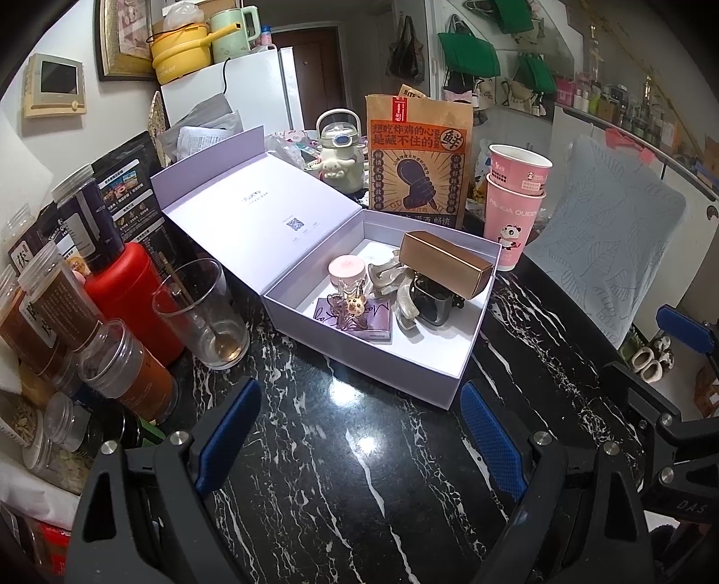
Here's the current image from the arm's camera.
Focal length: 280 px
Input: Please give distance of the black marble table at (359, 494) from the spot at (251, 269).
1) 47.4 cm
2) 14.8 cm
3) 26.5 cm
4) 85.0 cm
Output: 3)
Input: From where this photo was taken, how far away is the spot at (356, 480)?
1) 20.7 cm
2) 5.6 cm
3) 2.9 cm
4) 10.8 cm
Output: 1)
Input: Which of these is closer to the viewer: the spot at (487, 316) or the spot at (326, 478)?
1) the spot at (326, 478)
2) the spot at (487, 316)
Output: 1)
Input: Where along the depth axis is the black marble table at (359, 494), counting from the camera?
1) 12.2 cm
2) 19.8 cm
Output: 2)
